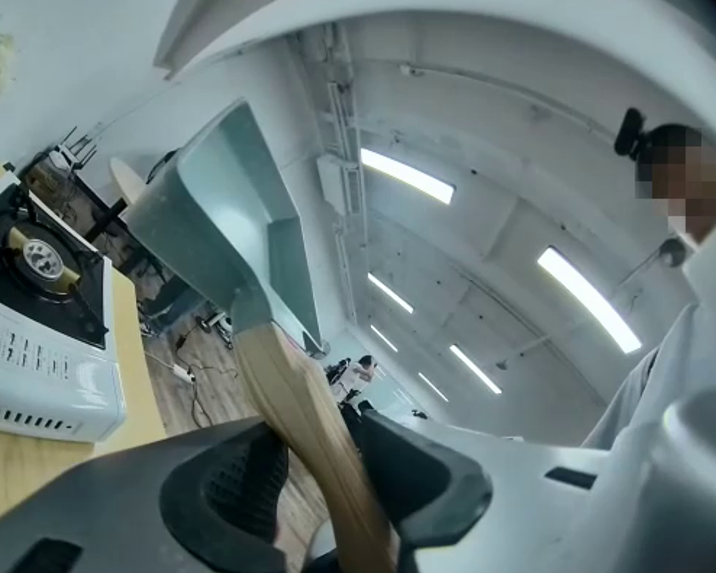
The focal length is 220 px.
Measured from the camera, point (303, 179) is 10.9 ft away.
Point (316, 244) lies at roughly 14.7 ft from the camera.
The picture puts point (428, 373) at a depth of 20.5 ft.
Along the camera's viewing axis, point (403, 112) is 6.7 ft out.
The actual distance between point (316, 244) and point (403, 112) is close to 9.6 ft.
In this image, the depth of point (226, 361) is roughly 7.3 ft.
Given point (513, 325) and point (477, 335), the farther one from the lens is point (477, 335).
